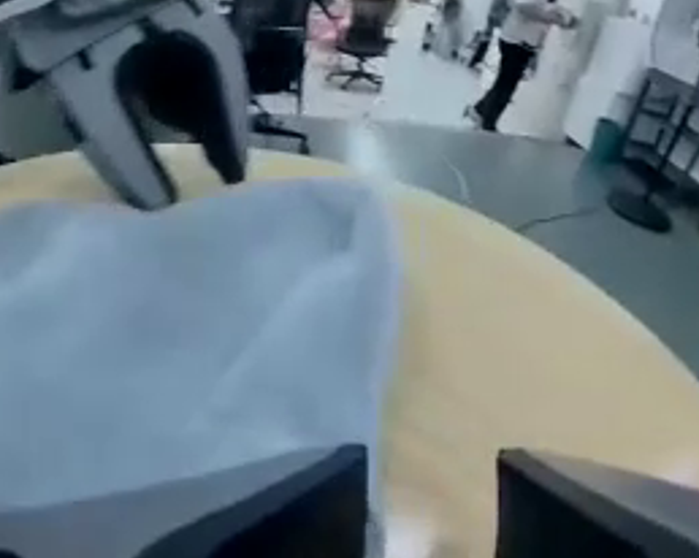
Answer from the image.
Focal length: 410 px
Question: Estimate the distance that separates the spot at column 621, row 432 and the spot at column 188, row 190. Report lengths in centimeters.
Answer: around 30.5 cm

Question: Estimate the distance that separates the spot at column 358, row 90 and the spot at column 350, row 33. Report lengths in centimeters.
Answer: around 78.4 cm

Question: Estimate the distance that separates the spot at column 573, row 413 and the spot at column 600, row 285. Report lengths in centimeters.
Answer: around 152.3 cm

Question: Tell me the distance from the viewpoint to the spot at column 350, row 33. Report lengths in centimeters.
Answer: around 405.9 cm

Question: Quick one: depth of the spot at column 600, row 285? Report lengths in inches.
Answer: around 55.4 in

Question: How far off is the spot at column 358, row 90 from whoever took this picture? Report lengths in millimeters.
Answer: around 3917 mm

